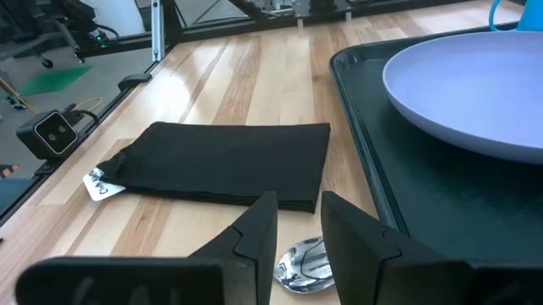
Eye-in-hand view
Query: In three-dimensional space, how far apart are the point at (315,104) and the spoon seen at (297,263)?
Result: about 22.3 cm
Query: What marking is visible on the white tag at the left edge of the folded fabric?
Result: Dark printed characters
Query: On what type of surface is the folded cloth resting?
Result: A light wooden tabletop
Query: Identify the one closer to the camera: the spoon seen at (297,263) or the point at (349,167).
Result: the spoon seen at (297,263)
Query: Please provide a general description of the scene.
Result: A folded black cloth with a white tag lies on a wooden tabletop, and a shiny metal utensil is partly visible between the dark gripper fingers in the foreground. To the right, a pale lavender dish rests on a dark tray, with part of a blue object beyond it. A small black device is near the table's left edge, and the floor of the room is visible in the background.
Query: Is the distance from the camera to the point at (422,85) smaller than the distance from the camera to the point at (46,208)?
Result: nope
